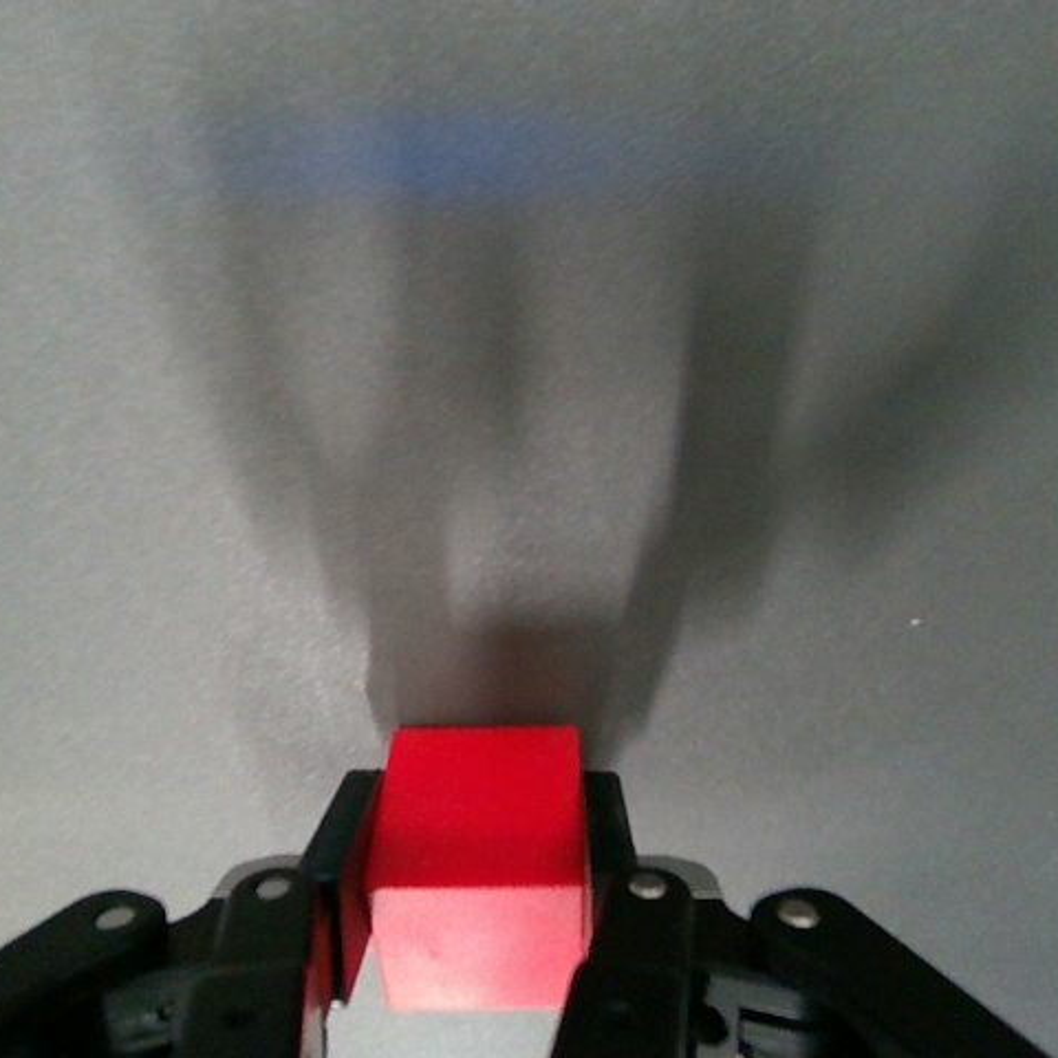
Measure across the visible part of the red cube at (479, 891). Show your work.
True size ≈ 4.6 cm
Edges: (479, 728), (479, 1008)
Apparent size = 1008 - 728 = 280 px
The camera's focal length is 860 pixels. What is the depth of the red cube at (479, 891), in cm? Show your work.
Depth = focal length × true size / apparent size = 860 × 4.6 / 280 = 14.1 cm
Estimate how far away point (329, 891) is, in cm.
12.5
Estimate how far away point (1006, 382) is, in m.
0.12
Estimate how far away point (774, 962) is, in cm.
10.3
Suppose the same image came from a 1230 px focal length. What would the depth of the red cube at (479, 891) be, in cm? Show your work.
Depth = focal length × true size / apparent size = 1230 × 4.6 / 280 = 20.2 cm
